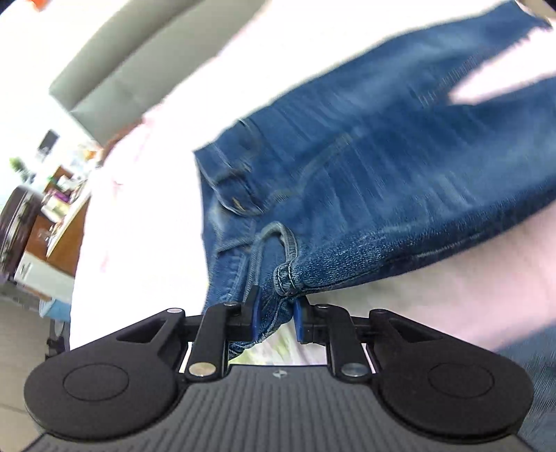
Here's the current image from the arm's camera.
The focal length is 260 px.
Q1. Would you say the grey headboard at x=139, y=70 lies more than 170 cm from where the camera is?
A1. Nope

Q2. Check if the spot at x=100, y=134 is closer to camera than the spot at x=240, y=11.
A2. Nope

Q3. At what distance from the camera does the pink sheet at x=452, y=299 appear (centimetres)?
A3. 16.3

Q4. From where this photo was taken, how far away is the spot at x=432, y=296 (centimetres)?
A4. 17.2

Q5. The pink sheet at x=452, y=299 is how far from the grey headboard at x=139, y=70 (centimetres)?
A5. 115.1

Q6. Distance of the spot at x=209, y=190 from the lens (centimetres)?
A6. 34.1

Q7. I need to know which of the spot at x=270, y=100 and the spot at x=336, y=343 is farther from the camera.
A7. spot at x=270, y=100

